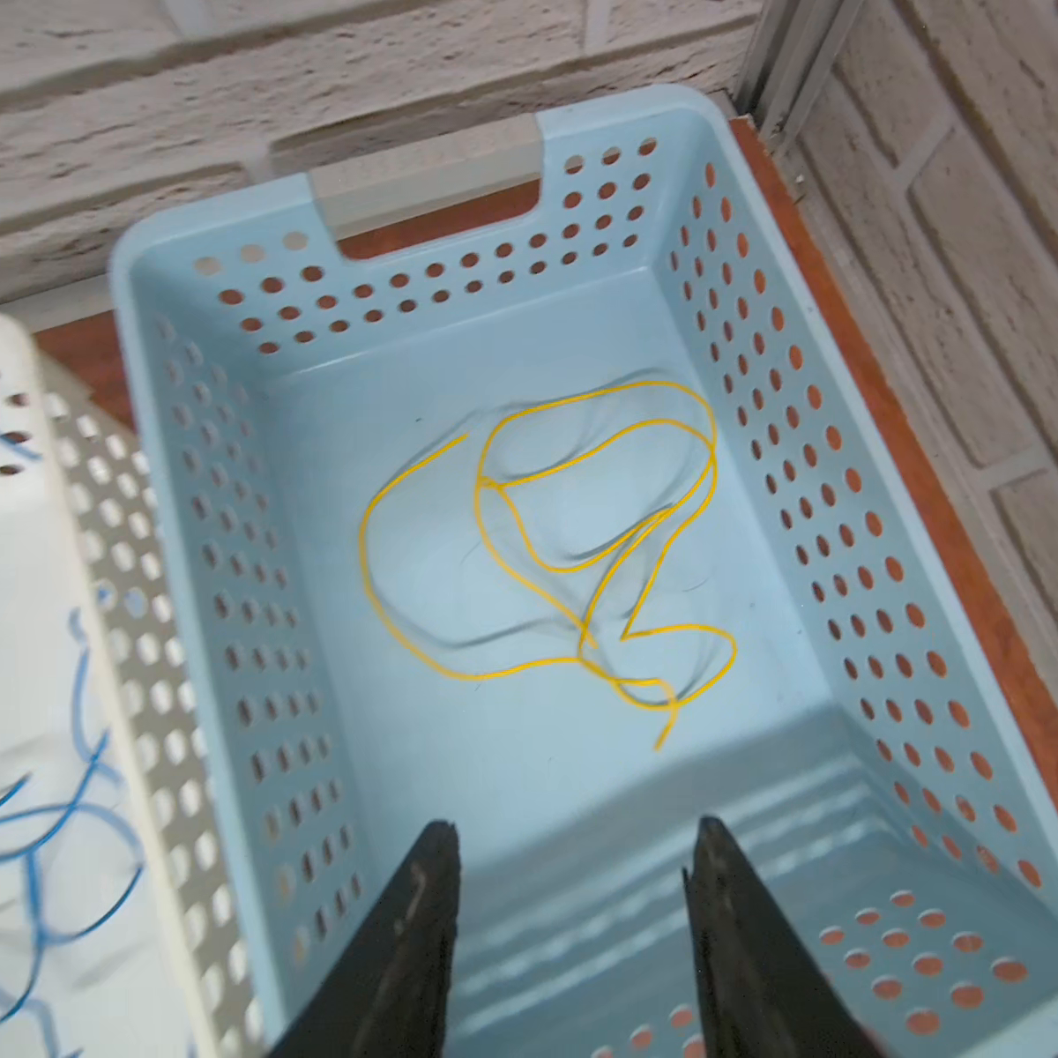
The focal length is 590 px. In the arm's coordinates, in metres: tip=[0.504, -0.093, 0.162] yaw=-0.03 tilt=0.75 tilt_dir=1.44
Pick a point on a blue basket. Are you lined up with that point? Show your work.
Blue basket: pixel (685, 113)
Going straight down, the gripper lands at: (544, 765)
Offset right in the image ≈ 0.043 m
Offset up in the image ≈ 0.219 m
Image right, in the arm's axes = (cos(yaw), sin(yaw)) = (cos(-0.03), sin(-0.03)) = (1.000, -0.030)
Image up, in the arm's axes = (-sin(yaw), cos(yaw)) = (0.030, 1.000)
Move = offset right * image right + offset up * image up = 0.043 * (1.000, -0.030) + 0.219 * (0.030, 1.000) = (0.050, 0.218) m
Goal = tip + move = (0.504, -0.093) + (0.050, 0.218) = (0.554, 0.125) m
Distance to move = sqrt(0.050^2 + 0.218^2) = 0.224 m
Lined up (within 0.02 m)? 0.224 >= 0.02, so no
